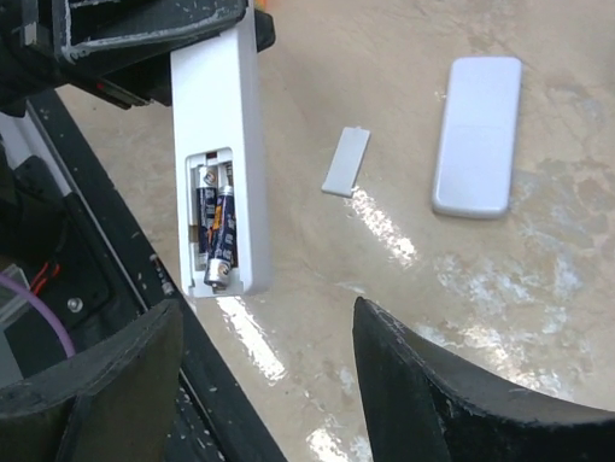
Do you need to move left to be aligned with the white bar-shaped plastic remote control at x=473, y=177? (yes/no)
No.
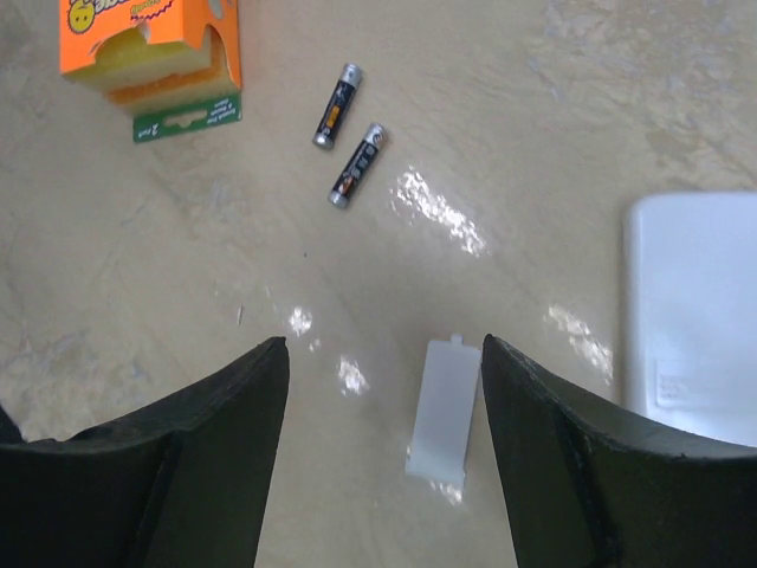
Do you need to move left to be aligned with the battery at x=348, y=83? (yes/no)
Yes.
